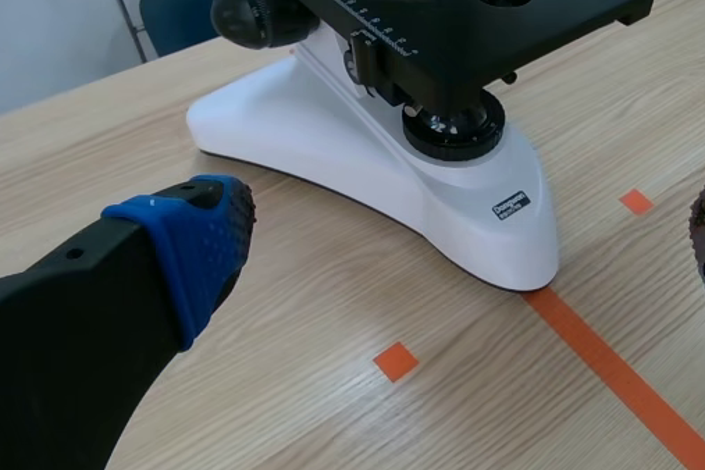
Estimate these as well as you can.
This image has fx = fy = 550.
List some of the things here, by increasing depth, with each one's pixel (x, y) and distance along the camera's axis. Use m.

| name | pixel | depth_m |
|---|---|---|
| orange square sticker | [395, 362] | 0.326 |
| orange square sticker | [634, 200] | 0.407 |

